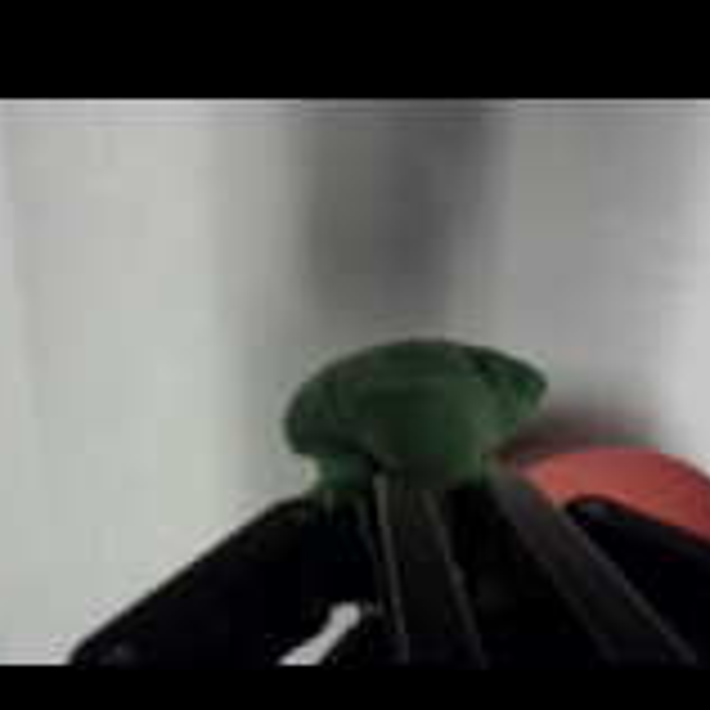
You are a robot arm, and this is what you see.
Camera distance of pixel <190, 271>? 322 millimetres
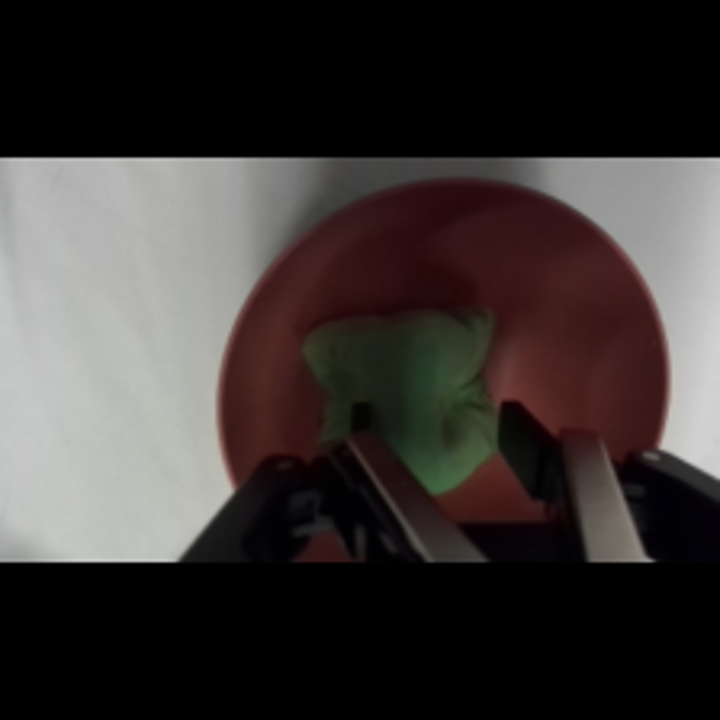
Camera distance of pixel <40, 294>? 188 millimetres
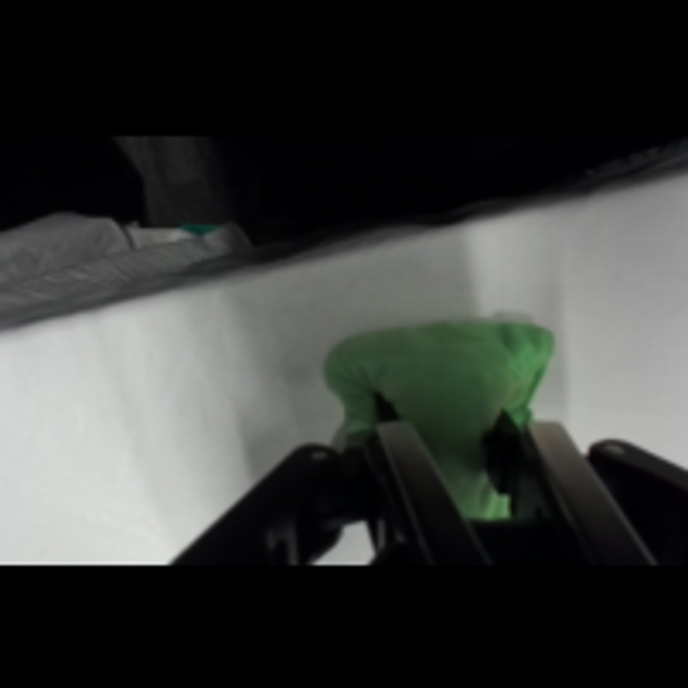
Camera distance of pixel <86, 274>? 471 millimetres
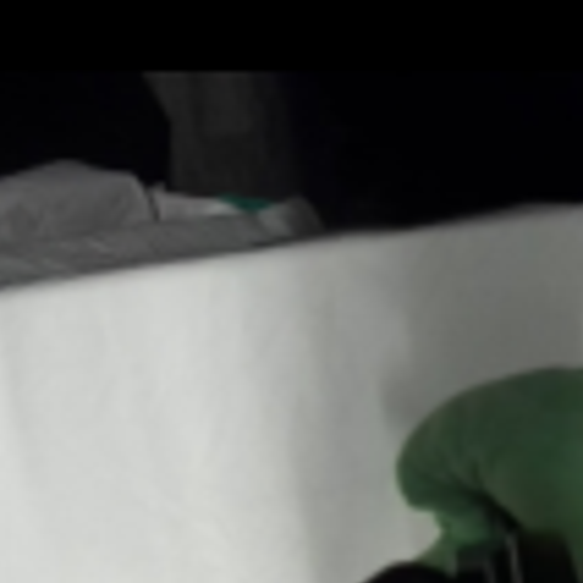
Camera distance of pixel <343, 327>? 239 millimetres
